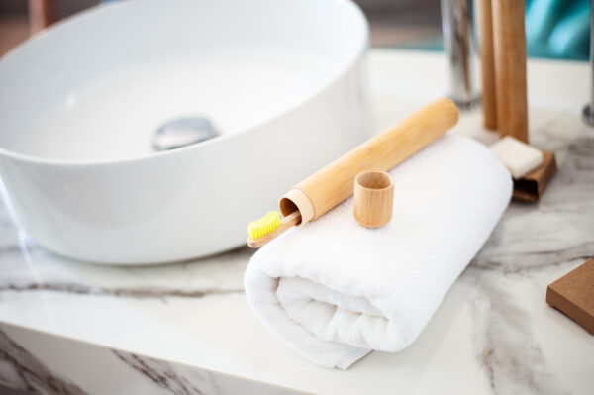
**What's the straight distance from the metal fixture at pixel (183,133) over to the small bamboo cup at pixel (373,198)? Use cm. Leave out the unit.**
31.1

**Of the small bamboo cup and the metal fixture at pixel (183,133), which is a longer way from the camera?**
metal fixture

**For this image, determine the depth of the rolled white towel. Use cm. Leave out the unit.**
66.6

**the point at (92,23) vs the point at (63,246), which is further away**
point at (92,23)

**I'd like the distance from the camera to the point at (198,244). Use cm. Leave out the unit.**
81.1

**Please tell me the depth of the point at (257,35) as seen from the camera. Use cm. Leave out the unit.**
105.7

